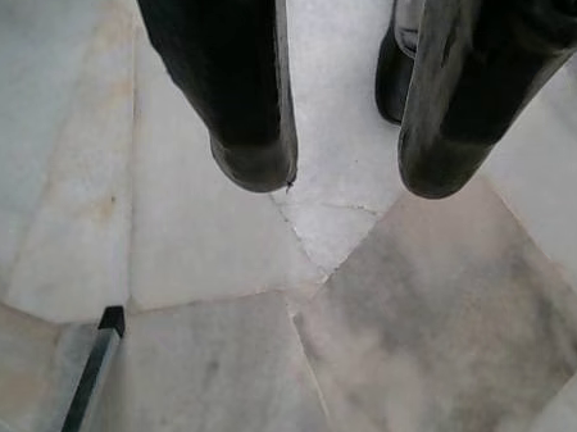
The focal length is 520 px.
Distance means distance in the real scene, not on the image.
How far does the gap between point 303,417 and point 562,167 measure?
0.45 meters

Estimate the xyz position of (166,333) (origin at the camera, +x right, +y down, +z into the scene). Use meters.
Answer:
(-0.149, 0.144, 0.658)

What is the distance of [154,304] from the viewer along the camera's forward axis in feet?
2.16

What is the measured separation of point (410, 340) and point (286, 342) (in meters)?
0.15

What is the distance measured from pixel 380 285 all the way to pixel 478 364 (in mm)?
160

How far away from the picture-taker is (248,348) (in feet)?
2.14

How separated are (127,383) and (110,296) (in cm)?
10.9

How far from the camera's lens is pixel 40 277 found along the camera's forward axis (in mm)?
670

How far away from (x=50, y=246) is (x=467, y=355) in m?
0.53

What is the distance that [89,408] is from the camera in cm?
59.8

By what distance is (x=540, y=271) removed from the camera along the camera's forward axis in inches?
24.43

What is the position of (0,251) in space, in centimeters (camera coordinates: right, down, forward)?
(-35.1, 4.3, 67.3)

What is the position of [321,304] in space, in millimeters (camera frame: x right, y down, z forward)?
(42, 109, 645)

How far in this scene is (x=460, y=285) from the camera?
0.63 meters

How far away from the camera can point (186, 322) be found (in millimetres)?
656

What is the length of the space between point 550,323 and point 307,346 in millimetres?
306

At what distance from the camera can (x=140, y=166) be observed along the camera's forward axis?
2.141ft

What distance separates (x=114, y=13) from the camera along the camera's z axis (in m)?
0.64
